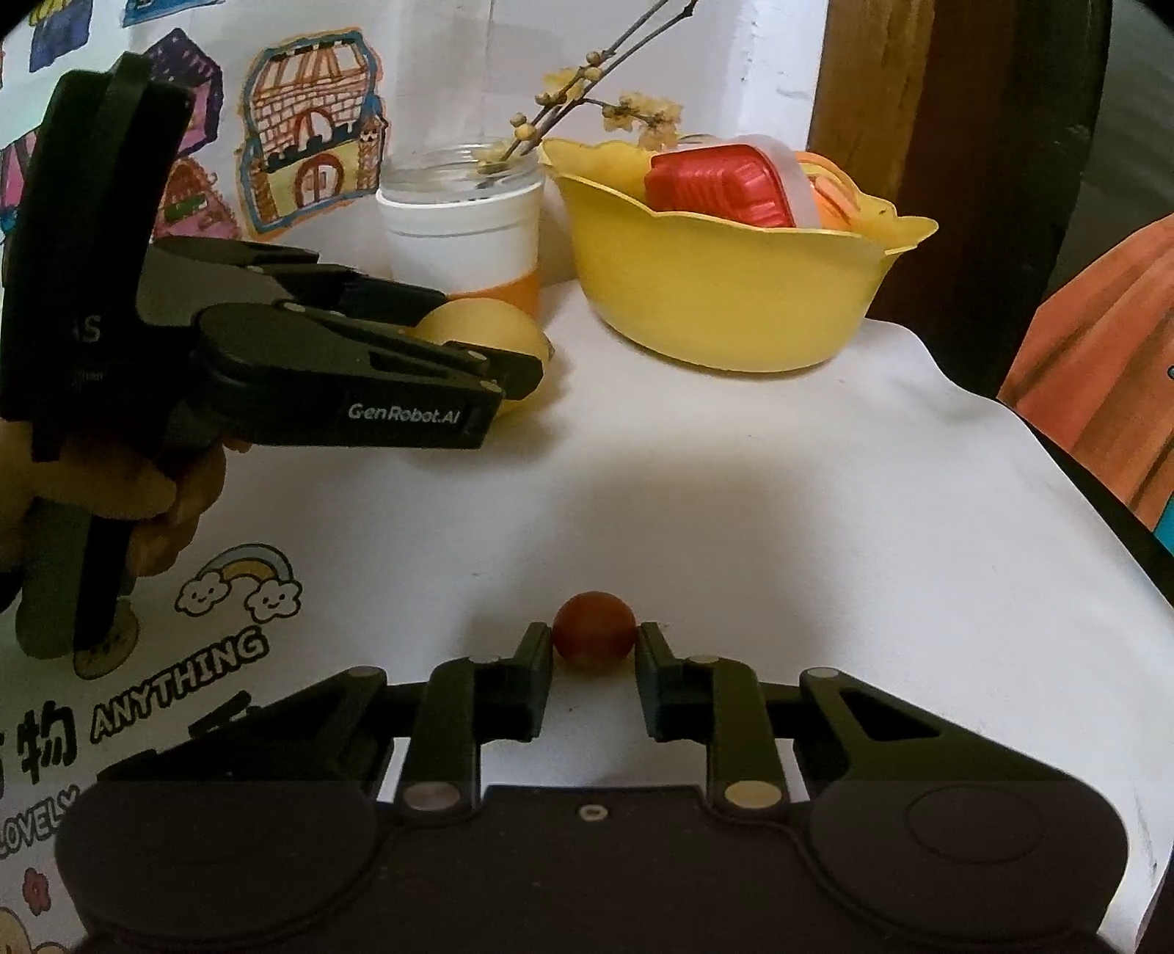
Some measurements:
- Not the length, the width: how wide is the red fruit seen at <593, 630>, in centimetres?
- 2.1 centimetres.
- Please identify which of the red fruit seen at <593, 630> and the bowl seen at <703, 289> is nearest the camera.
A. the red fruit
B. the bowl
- A
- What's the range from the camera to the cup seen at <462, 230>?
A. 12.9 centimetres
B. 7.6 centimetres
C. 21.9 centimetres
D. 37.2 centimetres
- C
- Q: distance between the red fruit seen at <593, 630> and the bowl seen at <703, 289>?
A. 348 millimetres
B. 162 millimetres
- B
